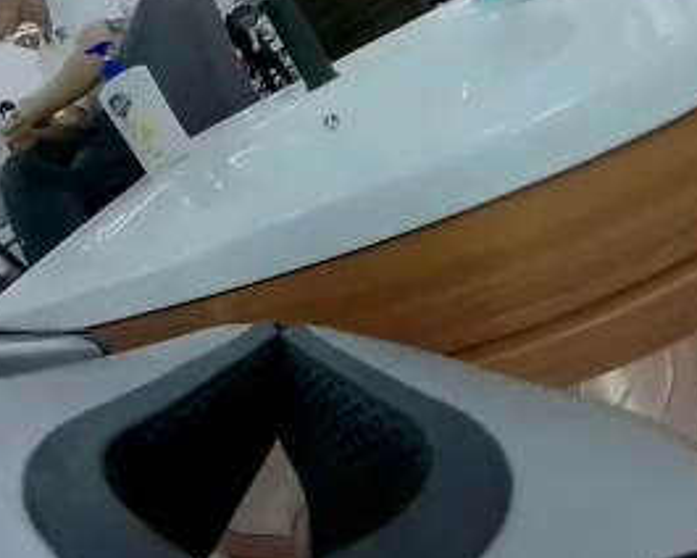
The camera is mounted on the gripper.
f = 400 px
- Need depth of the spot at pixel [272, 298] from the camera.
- 18.4 cm.
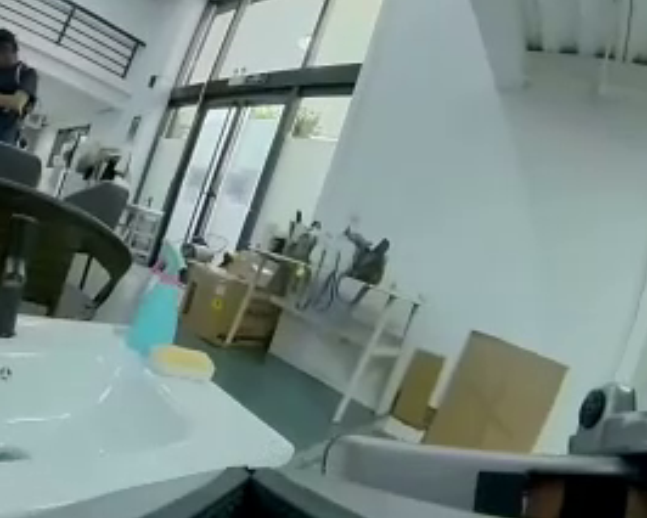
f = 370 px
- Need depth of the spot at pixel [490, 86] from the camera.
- 252.5 cm.
